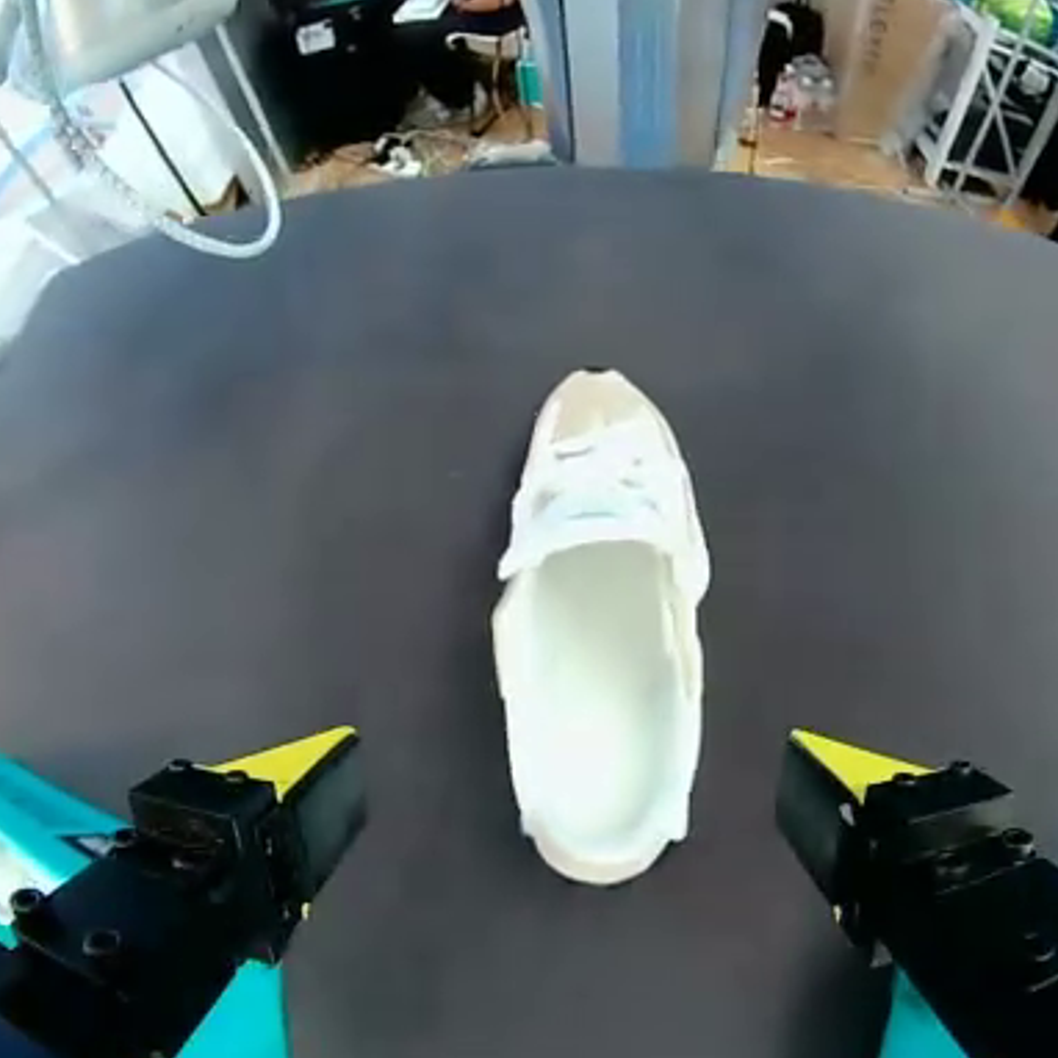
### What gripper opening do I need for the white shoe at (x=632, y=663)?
roughly 8.8 cm

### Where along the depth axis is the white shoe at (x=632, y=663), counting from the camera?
roughly 25.6 cm

